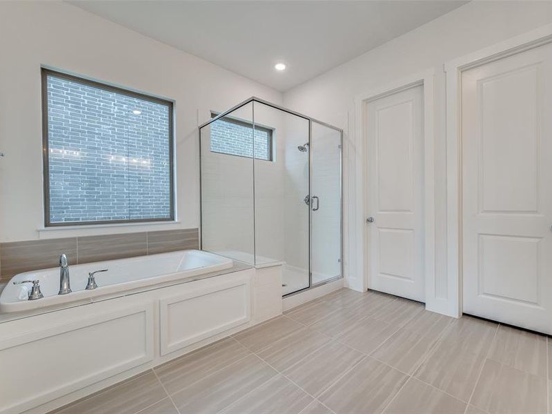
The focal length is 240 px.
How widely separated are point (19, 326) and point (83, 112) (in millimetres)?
1874

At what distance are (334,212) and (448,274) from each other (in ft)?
4.42

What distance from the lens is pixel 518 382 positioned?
1361 mm

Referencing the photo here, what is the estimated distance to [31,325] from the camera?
4.21ft

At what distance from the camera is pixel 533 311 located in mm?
1853

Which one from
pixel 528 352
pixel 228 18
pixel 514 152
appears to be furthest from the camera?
pixel 228 18

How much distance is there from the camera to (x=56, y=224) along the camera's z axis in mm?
2185

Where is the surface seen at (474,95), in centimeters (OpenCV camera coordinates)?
(177, -99, 211)

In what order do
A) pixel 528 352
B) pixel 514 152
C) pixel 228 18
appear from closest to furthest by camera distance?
pixel 528 352
pixel 514 152
pixel 228 18

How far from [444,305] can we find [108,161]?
348 centimetres

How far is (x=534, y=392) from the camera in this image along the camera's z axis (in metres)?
1.28

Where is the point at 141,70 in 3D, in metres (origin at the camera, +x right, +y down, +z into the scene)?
(-1.36, -1.39, 2.55)

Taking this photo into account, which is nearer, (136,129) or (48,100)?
(48,100)

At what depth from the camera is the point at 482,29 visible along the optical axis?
2.02 m

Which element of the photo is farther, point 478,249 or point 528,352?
point 478,249

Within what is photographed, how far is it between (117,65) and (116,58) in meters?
0.07

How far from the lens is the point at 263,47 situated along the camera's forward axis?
2729 millimetres

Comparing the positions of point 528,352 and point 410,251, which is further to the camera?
point 410,251

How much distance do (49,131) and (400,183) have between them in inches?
131

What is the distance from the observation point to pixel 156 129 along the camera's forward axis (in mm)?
2736

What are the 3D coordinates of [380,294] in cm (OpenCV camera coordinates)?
(121, 100, 278)

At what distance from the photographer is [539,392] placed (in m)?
1.28

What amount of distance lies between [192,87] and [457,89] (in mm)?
2732
